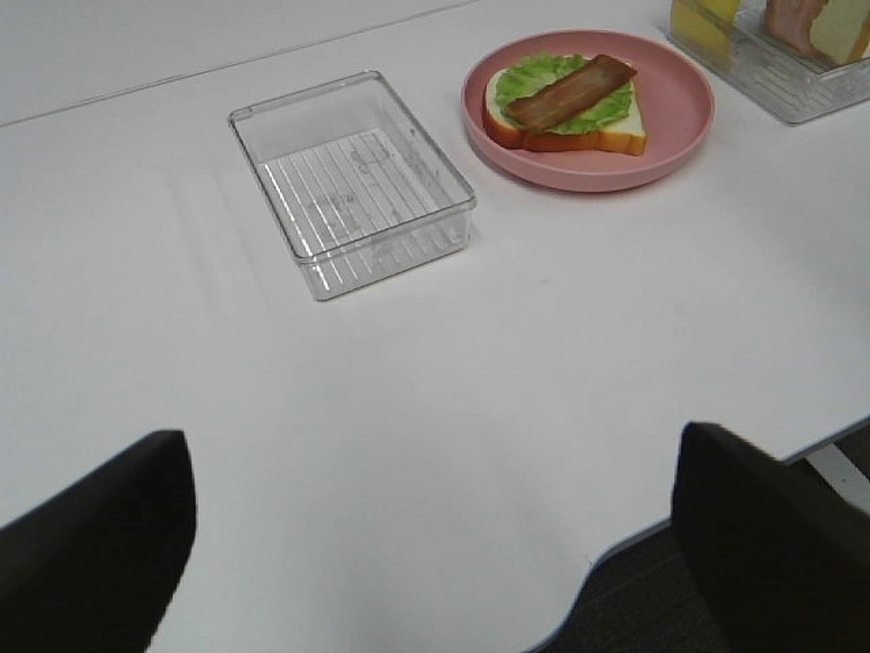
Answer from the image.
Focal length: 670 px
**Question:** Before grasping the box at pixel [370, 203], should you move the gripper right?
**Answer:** no

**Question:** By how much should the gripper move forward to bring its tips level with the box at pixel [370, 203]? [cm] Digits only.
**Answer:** 42.9

